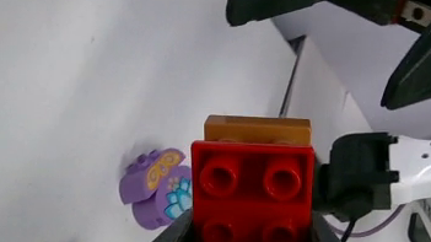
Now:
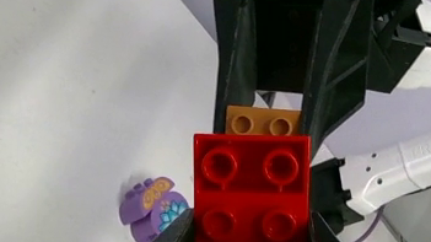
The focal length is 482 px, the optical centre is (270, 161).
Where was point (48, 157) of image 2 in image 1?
[33, 125]
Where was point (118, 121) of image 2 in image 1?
[121, 77]
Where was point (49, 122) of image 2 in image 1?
[36, 80]
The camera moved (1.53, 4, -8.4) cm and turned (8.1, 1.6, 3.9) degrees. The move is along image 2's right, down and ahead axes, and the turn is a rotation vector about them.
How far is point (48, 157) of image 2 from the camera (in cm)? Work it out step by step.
In image 1: (33, 125)
Lens distortion: small
Without the rotation = (33, 125) rotated by (-8.1, -1.6, -3.9) degrees = (16, 210)
Shift in y = 210 - 157 = 53 px
Pixels from centre = 210 - 161 = 49 px
Depth = (focal length * move down - pixels from centre * move ahead) / shift = (482 * 4 - 49 * (-8.4)) / 53 = (1928 - (-411.6)) / 53 = 2339.6 / 53 = 44.1 cm
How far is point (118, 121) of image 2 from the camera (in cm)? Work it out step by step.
In image 1: (121, 77)
Lens distortion: small
Without the rotation = (121, 77) rotated by (-8.1, -1.6, -3.9) degrees = (105, 156)
Shift in y = 156 - 121 = 35 px
Pixels from centre = 156 - 161 = -5 px
Depth = (focal length * move down - pixels from centre * move ahead) / shift = (482 * 4 - (-5) * (-8.4)) / 35 = (1928 - 42) / 35 = 1886 / 35 = 53.9 cm
